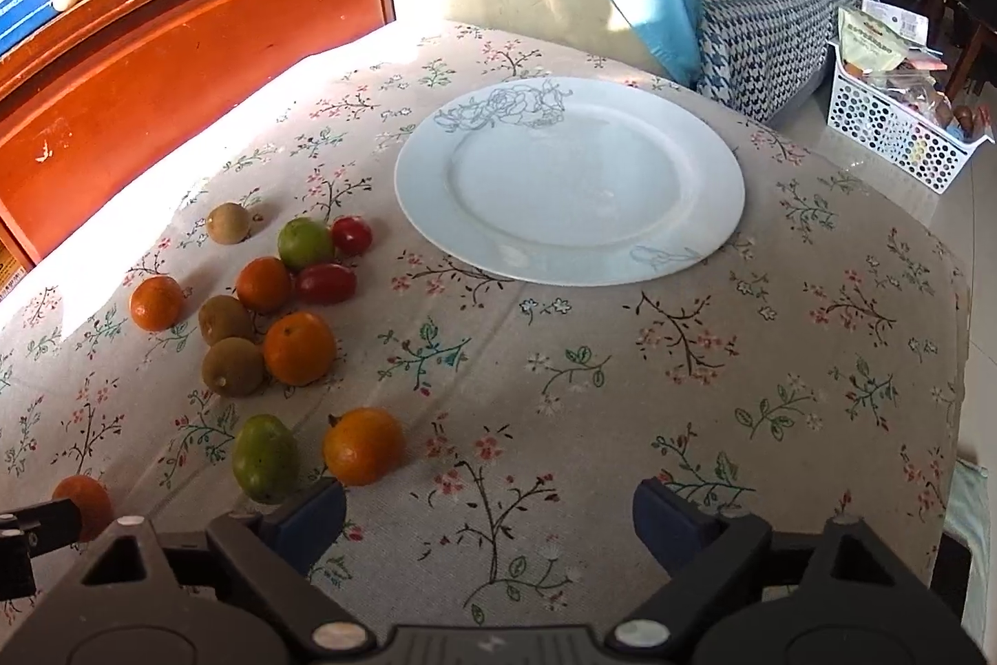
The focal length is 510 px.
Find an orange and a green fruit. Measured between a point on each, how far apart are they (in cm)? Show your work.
Orange: pixel (363, 446), depth ≈ 17.4 cm
Green fruit: pixel (265, 458), depth ≈ 17.5 cm
Offset across the image ≈ 4.0 cm
Depth offset = 17.5 − 17.4 = 0.1 cm
Total distance = √(offset across the image² + depth offset²) = √(4.0² + 0.1²) = 4.0 cm
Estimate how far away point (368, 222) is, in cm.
27.9
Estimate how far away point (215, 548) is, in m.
0.075
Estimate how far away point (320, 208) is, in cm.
28.7
